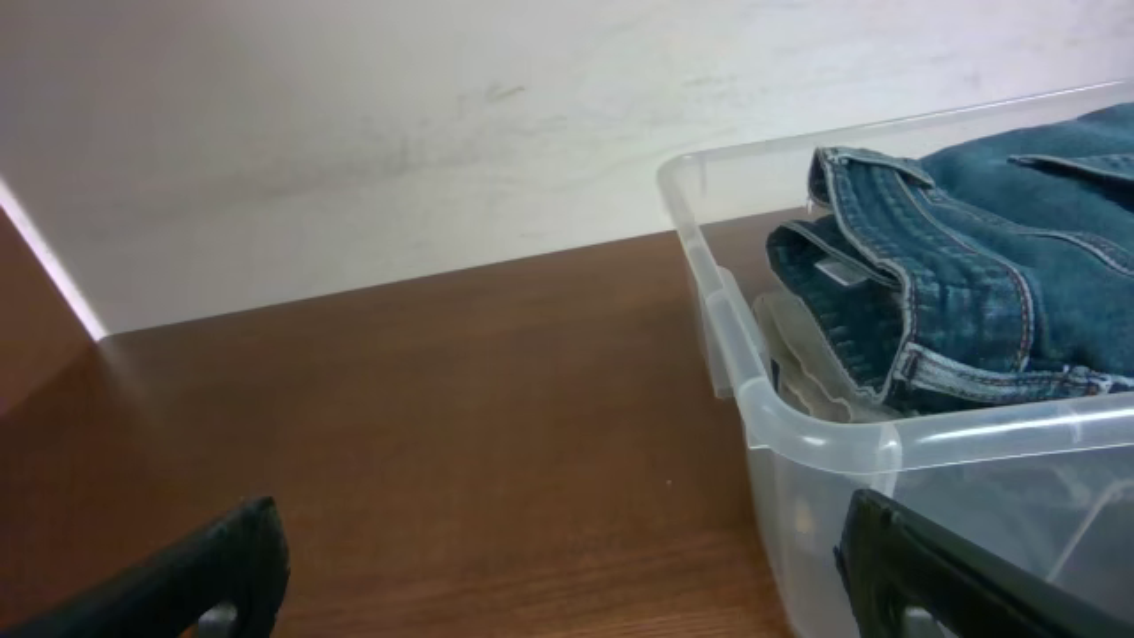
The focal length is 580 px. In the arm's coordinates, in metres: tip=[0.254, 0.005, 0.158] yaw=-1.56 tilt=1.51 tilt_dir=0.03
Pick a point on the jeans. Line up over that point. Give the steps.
Jeans: at (957, 266)
Where the gripper would land: below the image
Error right in the image ≈ 0.136 m
Error up in the image ≈ 0.124 m
Image right, in the arm's axes = (cos(yaw), sin(yaw)) = (cos(-1.56), sin(-1.56)) = (0.011, -1.000)
Image up, in the arm's axes = (-sin(yaw), cos(yaw)) = (1.000, 0.011)
Move = error right × image right + error up × image up = 0.136 × (0.011, -1.000) + 0.124 × (1.000, 0.011) = (0.125, -0.135) m
Goal = tip + move = (0.254, 0.005) + (0.125, -0.135) = (0.379, -0.130) m
Distance to move = √(0.125² + (-0.135)²) = 0.184 m
Lined up to begin with (within 0.02 m)? 0.184 ≥ 0.02, so no
